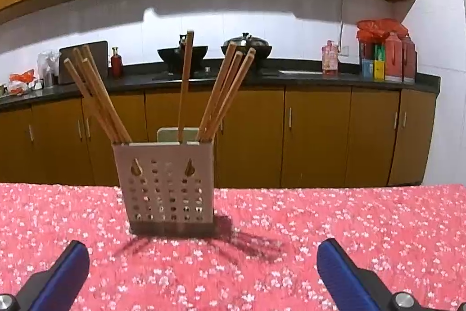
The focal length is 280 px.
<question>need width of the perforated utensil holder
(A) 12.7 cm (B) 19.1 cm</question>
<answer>(A) 12.7 cm</answer>
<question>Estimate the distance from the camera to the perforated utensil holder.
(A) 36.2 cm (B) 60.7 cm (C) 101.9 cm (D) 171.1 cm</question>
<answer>(A) 36.2 cm</answer>
